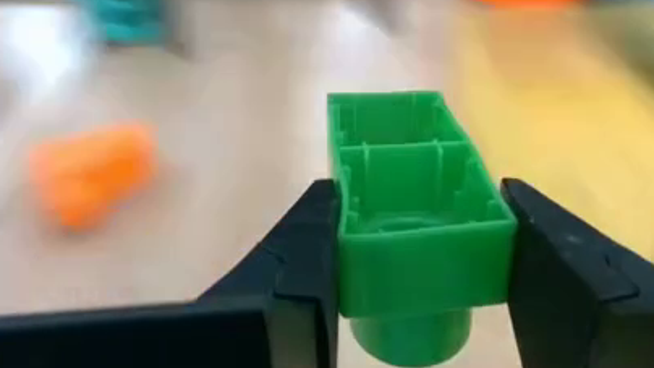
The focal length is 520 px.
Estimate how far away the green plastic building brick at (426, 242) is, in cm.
12.1
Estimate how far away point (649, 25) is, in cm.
42.8
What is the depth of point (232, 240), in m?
0.312
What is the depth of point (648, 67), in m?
0.439
